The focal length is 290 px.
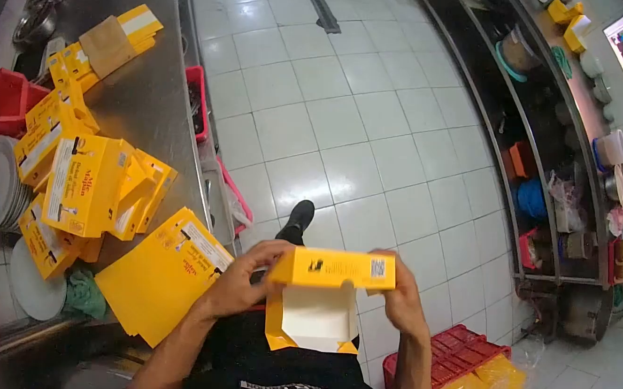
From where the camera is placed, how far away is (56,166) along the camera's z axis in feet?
1.039

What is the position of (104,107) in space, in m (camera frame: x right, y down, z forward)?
(-0.574, -0.265, 0.639)

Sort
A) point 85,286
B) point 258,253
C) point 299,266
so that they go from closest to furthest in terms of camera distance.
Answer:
point 299,266 → point 258,253 → point 85,286

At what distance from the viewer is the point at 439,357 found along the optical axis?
1.195m

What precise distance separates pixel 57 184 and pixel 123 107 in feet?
1.313

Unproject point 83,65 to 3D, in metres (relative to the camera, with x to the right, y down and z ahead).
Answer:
(-0.577, -0.361, 0.524)

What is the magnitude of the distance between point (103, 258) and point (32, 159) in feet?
0.969

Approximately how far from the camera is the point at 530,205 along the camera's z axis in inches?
59.23

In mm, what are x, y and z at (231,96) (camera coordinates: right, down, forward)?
(-427, -546, 1485)

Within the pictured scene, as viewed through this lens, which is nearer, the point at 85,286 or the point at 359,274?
the point at 359,274

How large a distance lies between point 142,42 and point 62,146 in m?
0.431

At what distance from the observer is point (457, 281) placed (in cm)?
156.2

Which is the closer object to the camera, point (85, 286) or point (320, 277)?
point (320, 277)

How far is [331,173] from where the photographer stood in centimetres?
152.4

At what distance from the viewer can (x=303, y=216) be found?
4.659 ft

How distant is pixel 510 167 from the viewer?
5.147 feet

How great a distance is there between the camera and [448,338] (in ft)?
4.668

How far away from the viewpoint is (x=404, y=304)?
382 mm

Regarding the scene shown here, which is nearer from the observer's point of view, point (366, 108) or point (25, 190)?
point (25, 190)

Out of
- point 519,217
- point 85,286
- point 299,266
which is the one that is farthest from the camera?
point 519,217

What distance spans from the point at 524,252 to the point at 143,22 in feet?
7.460

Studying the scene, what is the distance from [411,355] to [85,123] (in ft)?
2.556

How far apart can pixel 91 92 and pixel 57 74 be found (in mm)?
141
